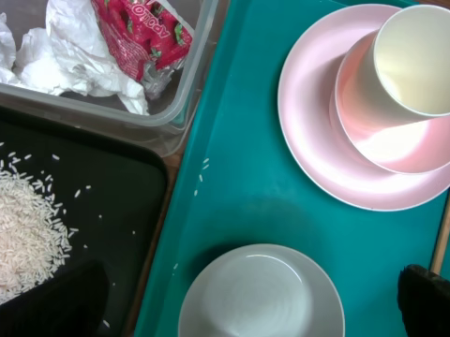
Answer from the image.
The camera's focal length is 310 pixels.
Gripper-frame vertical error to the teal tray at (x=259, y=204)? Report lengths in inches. down: 2.9
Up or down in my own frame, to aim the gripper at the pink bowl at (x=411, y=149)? down
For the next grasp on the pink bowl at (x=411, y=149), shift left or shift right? right
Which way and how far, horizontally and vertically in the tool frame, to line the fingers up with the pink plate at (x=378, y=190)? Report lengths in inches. right: 4.3, then down: 2.5
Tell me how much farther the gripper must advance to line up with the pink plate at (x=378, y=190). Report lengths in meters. 0.165
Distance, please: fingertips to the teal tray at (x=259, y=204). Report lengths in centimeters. 17.5
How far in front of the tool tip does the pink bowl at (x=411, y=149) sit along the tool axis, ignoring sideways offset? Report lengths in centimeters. 19.0
